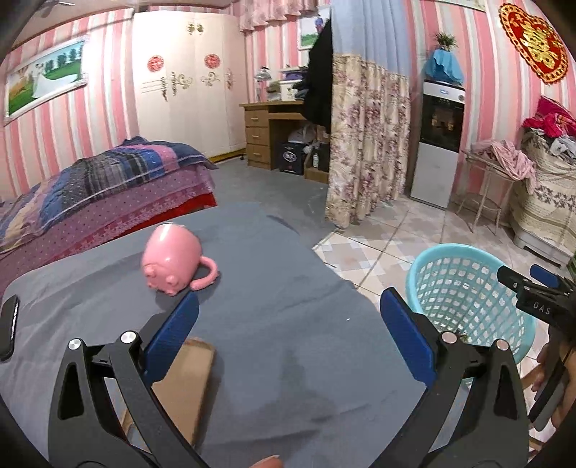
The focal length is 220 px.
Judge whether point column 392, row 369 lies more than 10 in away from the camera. Nope.
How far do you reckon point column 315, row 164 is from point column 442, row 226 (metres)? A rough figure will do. Roughly 1.24 m.
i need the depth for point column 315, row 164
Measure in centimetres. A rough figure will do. Approximately 200 cm.
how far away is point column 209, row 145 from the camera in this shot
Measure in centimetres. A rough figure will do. That's 254 cm.
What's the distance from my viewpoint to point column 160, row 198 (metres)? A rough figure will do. About 1.03 m from the camera.
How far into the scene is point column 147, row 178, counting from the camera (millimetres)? Somewhere near 936 mm.
